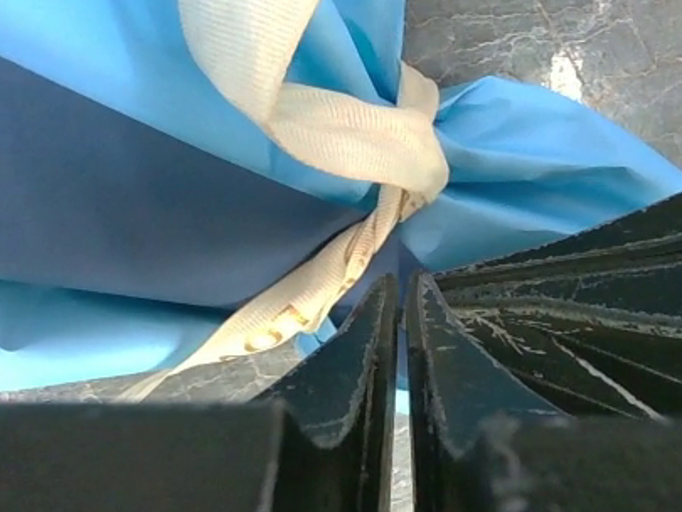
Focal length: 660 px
### Tell which is farther away: the point at (143,504) or the point at (416,209).
the point at (416,209)

### what is distance of the point at (522,44) to the camera
20.6 cm

### How far apart are the point at (302,202) and the point at (213,452) in real space, point to point?
11.5 cm

### Between the point at (388,275) and the point at (393,135), what's the distance?
3.4 cm

### Could you check which is nearer to the camera, the point at (393,135) or the point at (213,452)?
the point at (213,452)

### How distant is the point at (522,44) from the point at (416,209)?
8.3 cm

### What's the distance to the point at (388,275) from the camera position?
15.1 cm

